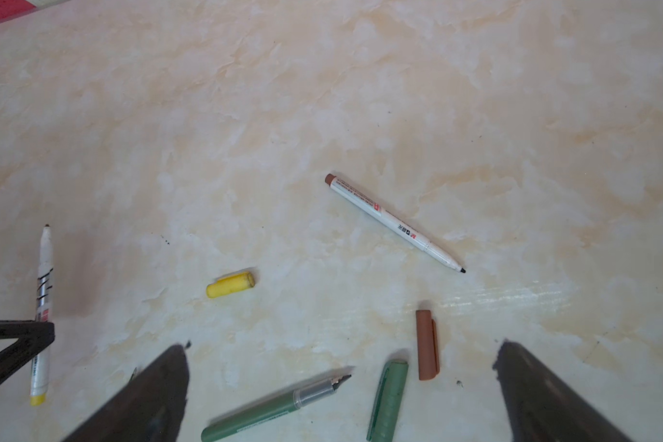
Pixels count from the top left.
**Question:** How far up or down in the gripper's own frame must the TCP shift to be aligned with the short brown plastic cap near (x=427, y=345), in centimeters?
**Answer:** You'd move 11.4 cm down.

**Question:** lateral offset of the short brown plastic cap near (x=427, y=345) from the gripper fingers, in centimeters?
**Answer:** That's 6.2 cm right.

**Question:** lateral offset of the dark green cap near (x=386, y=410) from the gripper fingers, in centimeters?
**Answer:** That's 3.2 cm right.

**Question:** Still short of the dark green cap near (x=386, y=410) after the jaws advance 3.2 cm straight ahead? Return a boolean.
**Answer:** true

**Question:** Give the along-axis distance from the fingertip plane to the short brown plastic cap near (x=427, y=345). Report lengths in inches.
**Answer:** 3.6 in from the fingertips.

